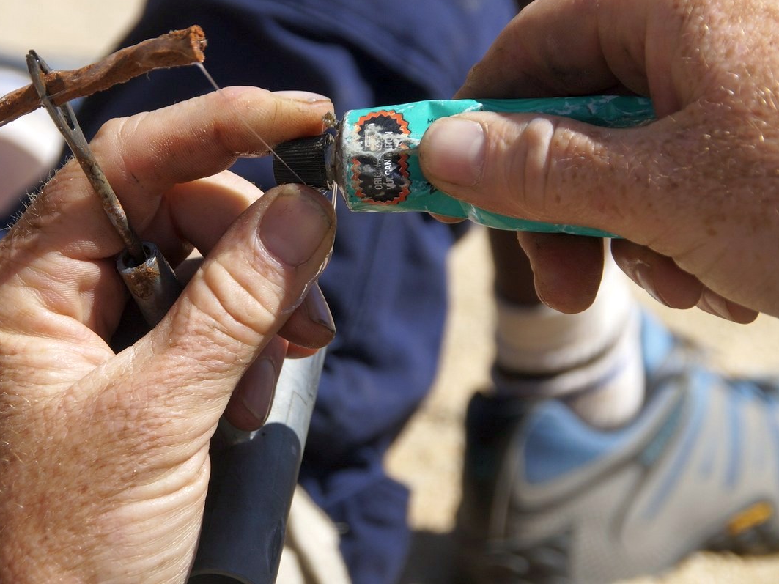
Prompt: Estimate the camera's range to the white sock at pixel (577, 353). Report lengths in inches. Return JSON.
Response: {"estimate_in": 37.5}

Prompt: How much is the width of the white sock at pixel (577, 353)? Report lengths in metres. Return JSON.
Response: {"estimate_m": 0.095}

